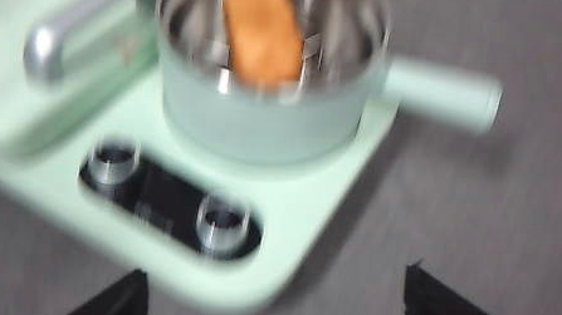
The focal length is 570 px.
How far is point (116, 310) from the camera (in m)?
0.10
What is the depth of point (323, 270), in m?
0.42
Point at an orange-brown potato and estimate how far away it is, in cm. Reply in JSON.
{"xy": [267, 43], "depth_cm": 36.7}
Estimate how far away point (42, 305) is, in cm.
37.8
